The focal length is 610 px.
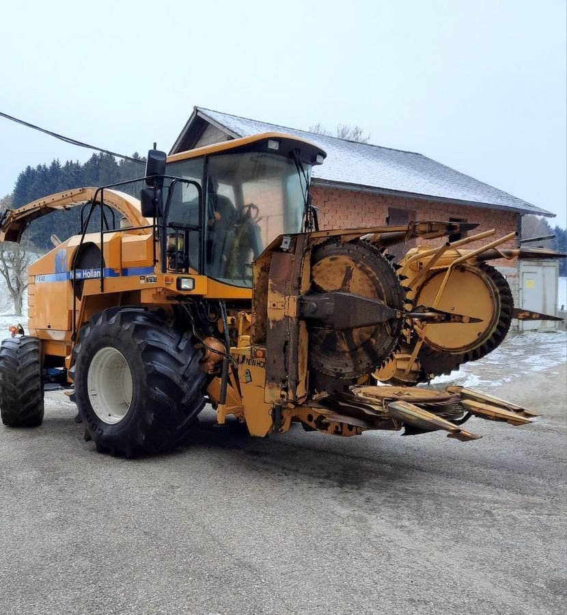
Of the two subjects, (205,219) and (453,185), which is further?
(453,185)

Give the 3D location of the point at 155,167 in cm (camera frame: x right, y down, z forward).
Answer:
(-103, -112, 491)

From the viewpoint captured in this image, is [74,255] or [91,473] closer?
[91,473]

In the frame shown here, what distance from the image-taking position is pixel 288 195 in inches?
227

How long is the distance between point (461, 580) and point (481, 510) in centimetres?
107

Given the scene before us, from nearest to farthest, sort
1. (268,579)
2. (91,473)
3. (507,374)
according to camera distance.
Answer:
(268,579)
(91,473)
(507,374)

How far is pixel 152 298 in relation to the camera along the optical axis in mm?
5422

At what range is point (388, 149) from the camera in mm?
21406

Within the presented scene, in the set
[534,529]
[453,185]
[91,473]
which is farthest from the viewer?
[453,185]

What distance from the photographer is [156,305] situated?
224 inches

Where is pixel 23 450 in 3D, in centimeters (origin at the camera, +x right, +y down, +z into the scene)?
(-243, 134, 575)

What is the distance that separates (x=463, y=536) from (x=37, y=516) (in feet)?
8.72

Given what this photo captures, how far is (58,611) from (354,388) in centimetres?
262

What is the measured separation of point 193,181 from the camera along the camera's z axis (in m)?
5.37

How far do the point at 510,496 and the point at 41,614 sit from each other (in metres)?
3.13

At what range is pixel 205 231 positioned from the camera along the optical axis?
540 centimetres

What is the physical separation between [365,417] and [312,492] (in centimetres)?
67

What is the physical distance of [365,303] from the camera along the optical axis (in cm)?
435

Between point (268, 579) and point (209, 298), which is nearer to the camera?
point (268, 579)

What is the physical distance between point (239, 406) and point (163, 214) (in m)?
1.78

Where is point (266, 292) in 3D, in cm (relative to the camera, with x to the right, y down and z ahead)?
(-14, -12, 481)

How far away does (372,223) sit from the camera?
615 inches

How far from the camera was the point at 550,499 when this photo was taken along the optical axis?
429cm
